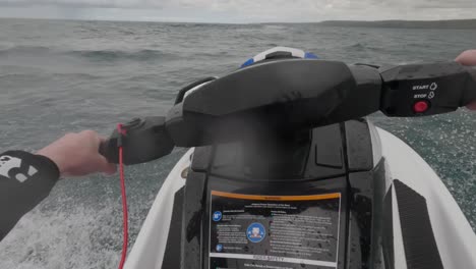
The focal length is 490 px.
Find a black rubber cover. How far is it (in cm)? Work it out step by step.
Location: (275, 100)
Edges: (167, 120), (380, 82)
Span in the image = √((380 - 167)² + (120 - 82)²) = 216 px
Real span ≈ 34.0 cm
Depth = focal length × real span / span in the image = 490 × 34.0 / 216 = 77.1 cm
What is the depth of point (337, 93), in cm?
76.9
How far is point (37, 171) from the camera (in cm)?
84.1
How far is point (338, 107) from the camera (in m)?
0.780
